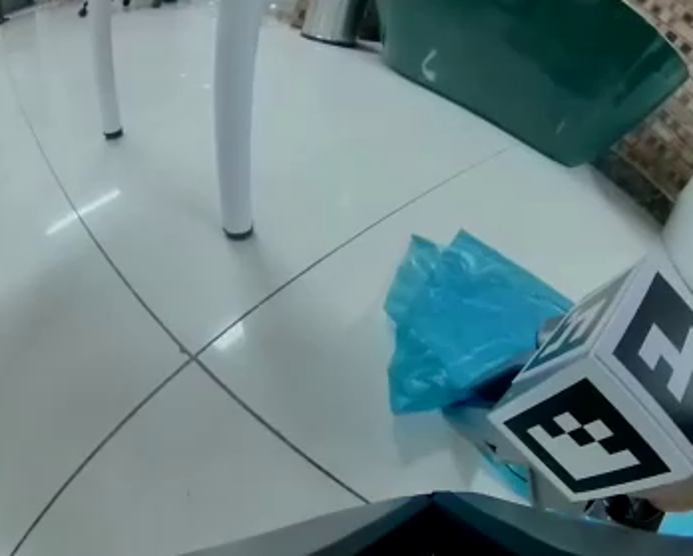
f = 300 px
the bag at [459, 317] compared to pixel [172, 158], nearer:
bag at [459, 317]
